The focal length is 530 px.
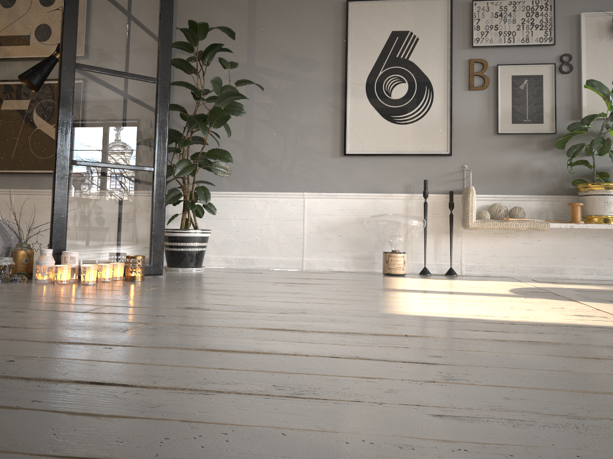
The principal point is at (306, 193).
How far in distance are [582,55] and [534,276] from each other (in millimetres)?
1656

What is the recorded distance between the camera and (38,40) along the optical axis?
4.53m

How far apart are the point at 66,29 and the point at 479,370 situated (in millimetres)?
2821

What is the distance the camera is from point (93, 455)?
2.34 feet

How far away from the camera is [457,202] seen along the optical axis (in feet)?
13.0

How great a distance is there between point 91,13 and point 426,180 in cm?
246

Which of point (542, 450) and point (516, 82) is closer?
point (542, 450)

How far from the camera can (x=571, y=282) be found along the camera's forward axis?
345cm

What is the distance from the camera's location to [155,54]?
10.8ft

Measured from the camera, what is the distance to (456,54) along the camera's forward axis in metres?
4.04

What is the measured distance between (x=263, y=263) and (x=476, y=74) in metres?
2.18

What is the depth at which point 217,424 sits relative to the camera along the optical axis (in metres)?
0.83

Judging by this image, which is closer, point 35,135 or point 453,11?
point 453,11

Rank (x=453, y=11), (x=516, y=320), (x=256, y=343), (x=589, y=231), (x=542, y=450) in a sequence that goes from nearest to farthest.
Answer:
(x=542, y=450)
(x=256, y=343)
(x=516, y=320)
(x=589, y=231)
(x=453, y=11)

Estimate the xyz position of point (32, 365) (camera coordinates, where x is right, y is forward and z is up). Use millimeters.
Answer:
(-597, 1155, -376)

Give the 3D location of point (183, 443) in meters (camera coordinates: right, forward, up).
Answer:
(-0.18, 0.76, -0.36)

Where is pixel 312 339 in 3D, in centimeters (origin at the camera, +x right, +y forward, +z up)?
(2, 150, -41)

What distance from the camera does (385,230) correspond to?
3601 mm

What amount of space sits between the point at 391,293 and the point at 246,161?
1.95 m

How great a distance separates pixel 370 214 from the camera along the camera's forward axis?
404 centimetres

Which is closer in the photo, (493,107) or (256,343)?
(256,343)

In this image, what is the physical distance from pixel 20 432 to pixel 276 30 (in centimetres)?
385

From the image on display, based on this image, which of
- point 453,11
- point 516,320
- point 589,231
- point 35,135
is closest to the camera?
point 516,320
